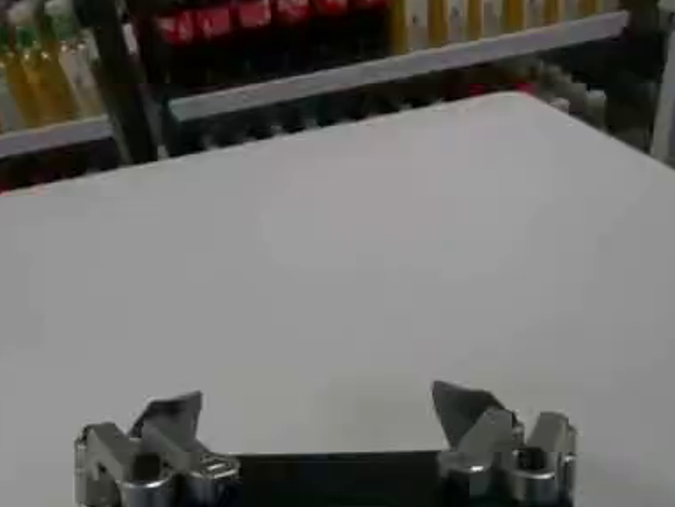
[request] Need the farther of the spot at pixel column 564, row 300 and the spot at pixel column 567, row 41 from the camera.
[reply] That's the spot at pixel column 567, row 41.
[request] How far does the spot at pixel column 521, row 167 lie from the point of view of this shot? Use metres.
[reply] Looks like 0.51 meters.
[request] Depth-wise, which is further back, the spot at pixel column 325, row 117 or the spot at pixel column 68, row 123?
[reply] The spot at pixel column 325, row 117 is the farther one.
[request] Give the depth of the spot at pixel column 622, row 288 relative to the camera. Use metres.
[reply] That's 0.36 meters.
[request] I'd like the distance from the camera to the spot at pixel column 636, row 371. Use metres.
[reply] Depth: 0.30 meters.
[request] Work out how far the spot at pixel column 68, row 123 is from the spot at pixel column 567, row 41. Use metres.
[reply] Roughly 0.94 meters in a straight line.
